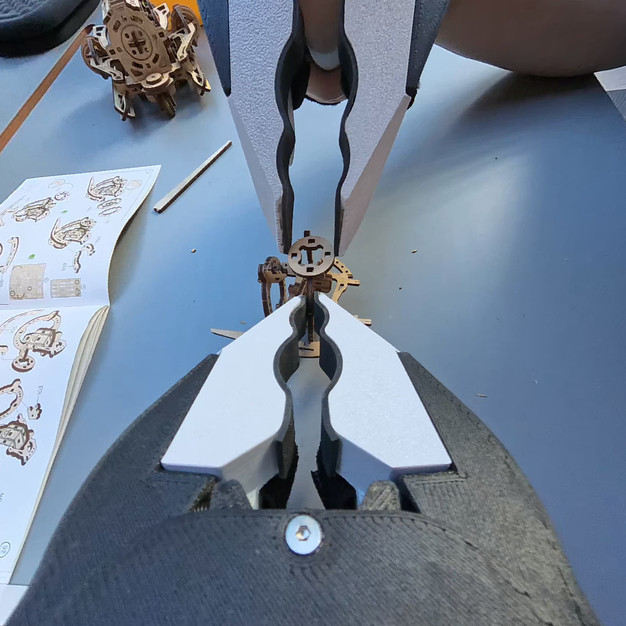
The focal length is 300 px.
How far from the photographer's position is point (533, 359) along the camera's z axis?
16.2 centimetres

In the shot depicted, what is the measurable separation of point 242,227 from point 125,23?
21.3 centimetres

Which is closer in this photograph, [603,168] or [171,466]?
[171,466]

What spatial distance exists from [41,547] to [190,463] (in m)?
0.16

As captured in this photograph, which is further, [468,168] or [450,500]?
[468,168]

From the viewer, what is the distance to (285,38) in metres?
0.12

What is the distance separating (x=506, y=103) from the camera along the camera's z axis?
264mm

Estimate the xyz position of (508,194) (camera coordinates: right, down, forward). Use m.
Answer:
(0.138, -0.083, 0.217)

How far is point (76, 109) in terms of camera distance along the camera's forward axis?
354 mm

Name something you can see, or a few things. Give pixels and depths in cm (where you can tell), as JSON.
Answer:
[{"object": "open instruction booklet", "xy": [30, 314], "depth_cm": 21.0}, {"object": "loose wooden stick", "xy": [192, 176], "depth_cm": 26.5}, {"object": "round slotted wooden disc", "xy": [310, 256], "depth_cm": 14.6}, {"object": "finished wooden model", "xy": [140, 50], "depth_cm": 28.4}, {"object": "small wooden sub-assembly", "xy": [305, 289]}, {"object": "grey table", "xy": [498, 275], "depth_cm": 18.8}]

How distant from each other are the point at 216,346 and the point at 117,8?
0.30m

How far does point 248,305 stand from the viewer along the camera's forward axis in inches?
7.90

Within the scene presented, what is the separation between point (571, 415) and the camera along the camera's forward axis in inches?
5.77

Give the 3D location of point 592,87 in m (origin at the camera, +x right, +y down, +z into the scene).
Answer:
(0.232, -0.186, 0.259)

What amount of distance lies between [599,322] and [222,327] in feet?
0.71

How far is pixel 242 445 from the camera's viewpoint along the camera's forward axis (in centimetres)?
6.7

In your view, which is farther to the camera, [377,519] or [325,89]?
[325,89]

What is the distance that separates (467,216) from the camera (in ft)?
0.70
